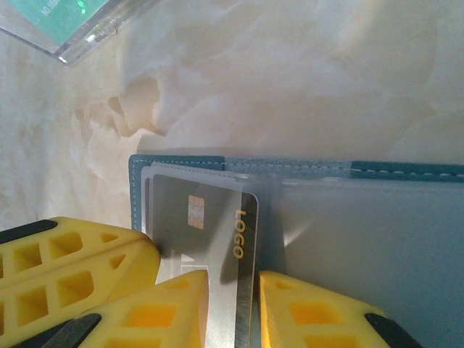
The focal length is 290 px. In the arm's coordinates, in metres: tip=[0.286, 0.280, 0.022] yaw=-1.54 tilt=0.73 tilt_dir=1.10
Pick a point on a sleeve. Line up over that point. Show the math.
Sleeve: pixel (206, 217)
Where the gripper would land: (234, 284)
Gap right in the image ≈ -0.012 m
Gap up in the image ≈ 0.020 m
Image right, in the arm's axes = (cos(yaw), sin(yaw)) = (cos(-1.54), sin(-1.54)) = (0.031, -1.000)
Image up, in the arm's axes = (-sin(yaw), cos(yaw)) = (1.000, 0.031)
Move = gap right × image right + gap up × image up = -0.012 × (0.031, -1.000) + 0.020 × (1.000, 0.031) = (0.020, 0.013) m
Target = tip + move = (0.286, 0.280) + (0.020, 0.013) = (0.306, 0.293) m
Length of the move = √(0.020² + 0.013²) = 0.024 m
Already lined up (within 0.02 m)? 0.024 ≥ 0.02, so no
